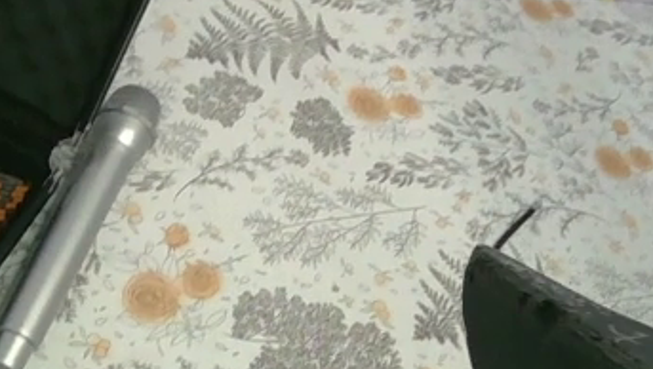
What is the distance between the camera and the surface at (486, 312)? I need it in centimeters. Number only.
13.8

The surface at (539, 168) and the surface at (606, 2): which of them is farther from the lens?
surface at (606, 2)

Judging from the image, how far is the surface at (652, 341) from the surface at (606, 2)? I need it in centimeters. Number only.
96.7

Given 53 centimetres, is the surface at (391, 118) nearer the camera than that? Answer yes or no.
No.

